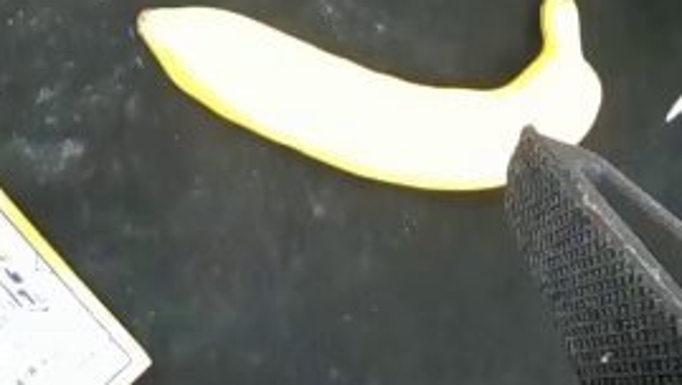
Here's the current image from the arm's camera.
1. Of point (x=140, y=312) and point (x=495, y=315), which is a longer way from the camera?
Point (x=495, y=315).
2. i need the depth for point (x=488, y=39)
36 cm.
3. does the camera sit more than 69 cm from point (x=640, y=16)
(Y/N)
N.
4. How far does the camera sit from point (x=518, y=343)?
32 cm.
